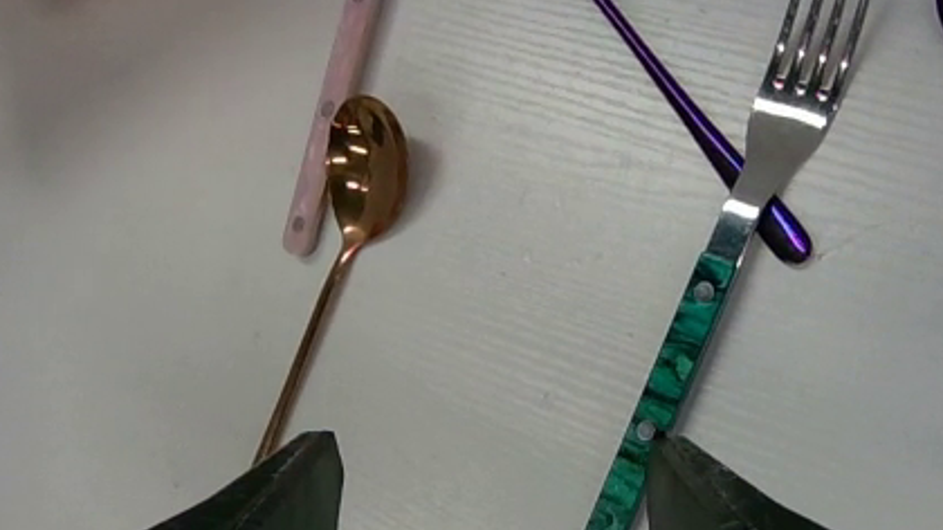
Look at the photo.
Q: If you packed items into a bag while scanning the picture left to right, would the gold spoon @ [364, 140] go in after the teal-handled fork @ [798, 102]?
A: No
Q: If the image's left-right axis were kept as is, which side of the teal-handled fork @ [798, 102] would the gold spoon @ [364, 140] be on: right or left?
A: Left
